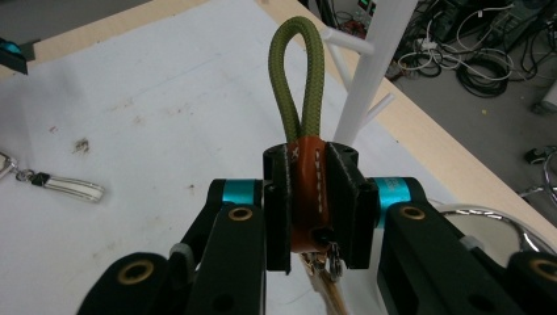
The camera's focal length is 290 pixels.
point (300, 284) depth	28.4 centimeters
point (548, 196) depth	97.8 centimeters
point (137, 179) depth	33.6 centimeters
